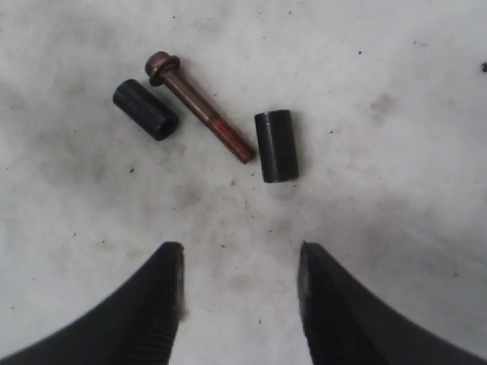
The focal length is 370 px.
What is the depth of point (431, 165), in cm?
16.9
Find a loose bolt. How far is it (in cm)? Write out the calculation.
Location: (199, 103)
Edge pixels: (152, 55), (230, 151)
Apparent span = √((230 - 152)² + (151 - 55)²) = 124 px
Real span ≈ 6.5 cm
Distance from the camera = focal length · real span / apparent span = 370 · 6.5 / 124 = 19.4 cm
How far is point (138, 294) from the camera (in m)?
0.084
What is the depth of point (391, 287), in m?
0.179
